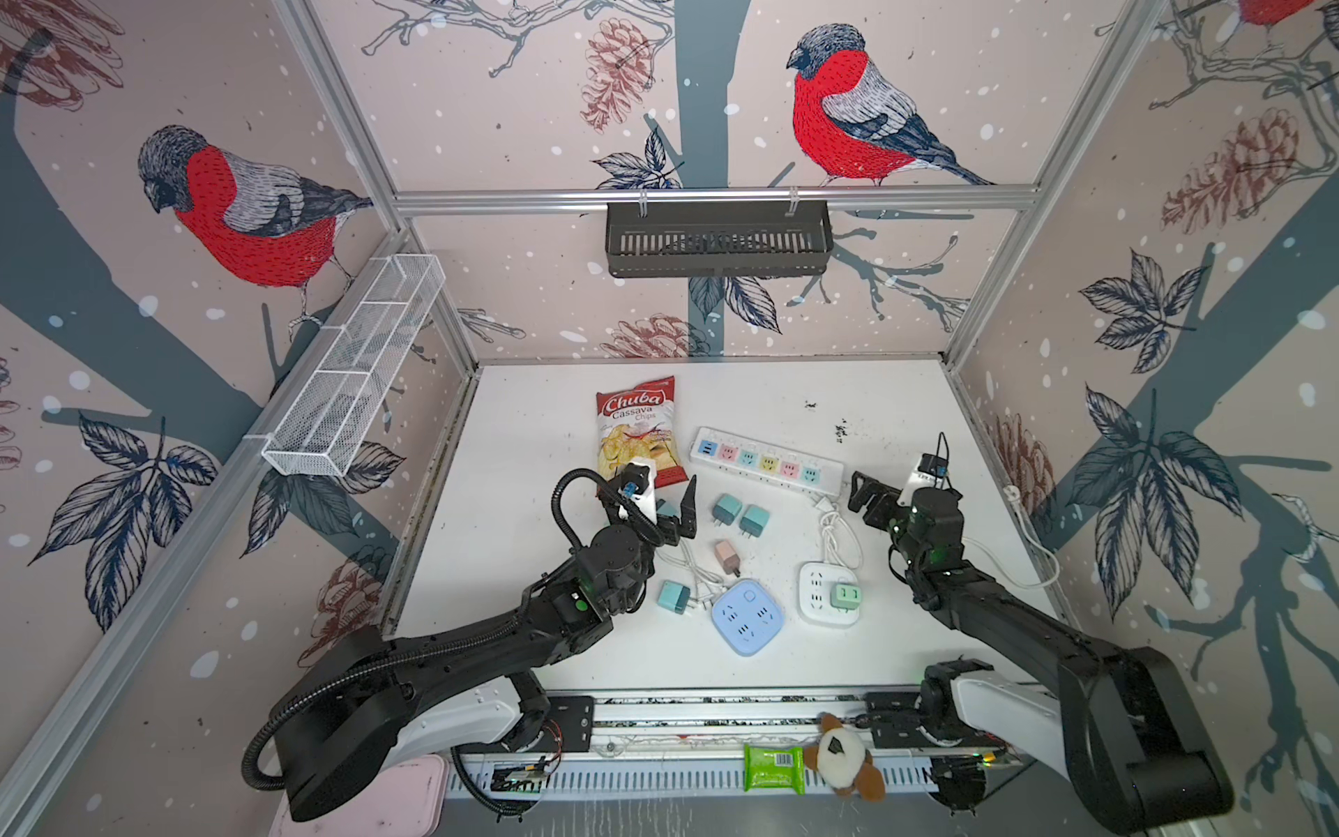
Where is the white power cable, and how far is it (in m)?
(1013, 492), 1.020 m
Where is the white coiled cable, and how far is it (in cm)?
(706, 583), 85.8 cm
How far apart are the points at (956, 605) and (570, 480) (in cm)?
48.7
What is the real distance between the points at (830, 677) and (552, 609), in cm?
47.5
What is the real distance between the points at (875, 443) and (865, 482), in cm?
29.8
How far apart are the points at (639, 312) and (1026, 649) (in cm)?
93.0
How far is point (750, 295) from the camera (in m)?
1.155
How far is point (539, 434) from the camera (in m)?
1.106
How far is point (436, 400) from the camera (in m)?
1.185
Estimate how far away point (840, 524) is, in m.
0.946
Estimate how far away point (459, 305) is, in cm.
115.6
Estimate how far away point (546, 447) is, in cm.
108.3
